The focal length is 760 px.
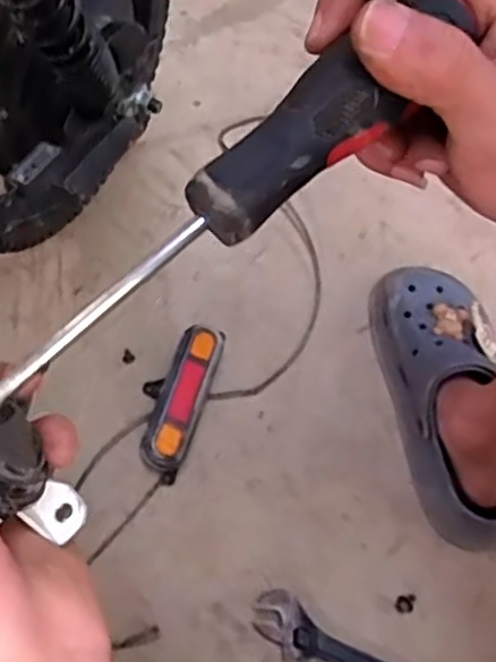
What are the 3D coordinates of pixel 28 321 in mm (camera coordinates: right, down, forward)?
(-237, -10, 797)

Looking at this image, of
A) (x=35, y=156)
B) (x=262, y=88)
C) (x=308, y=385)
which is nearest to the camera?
(x=35, y=156)

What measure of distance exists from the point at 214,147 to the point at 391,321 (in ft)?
1.06

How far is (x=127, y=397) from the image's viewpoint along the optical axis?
78.2cm

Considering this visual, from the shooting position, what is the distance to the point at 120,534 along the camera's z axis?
28.32 inches

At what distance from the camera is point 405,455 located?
77.6 centimetres

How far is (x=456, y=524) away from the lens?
2.489 ft

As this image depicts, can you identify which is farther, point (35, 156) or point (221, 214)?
point (35, 156)

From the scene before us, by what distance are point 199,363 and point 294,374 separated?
108 millimetres

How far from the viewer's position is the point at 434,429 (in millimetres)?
741

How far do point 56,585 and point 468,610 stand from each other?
574 mm

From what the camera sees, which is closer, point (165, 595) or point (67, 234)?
point (165, 595)

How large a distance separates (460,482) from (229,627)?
0.24 m

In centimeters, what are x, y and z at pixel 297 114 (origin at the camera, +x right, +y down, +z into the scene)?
(1.5, -6.7, 23.5)

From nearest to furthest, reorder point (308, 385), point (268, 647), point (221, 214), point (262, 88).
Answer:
point (221, 214) → point (268, 647) → point (308, 385) → point (262, 88)

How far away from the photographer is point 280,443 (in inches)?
30.69

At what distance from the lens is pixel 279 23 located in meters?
1.02

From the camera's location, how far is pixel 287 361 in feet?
2.67

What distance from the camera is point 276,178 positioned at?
0.23 m

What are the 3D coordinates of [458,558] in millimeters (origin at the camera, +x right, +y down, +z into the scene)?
(185, 203, 752)

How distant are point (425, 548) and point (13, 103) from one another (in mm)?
550

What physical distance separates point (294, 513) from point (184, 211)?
0.36 m

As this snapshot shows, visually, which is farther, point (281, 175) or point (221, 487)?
point (221, 487)
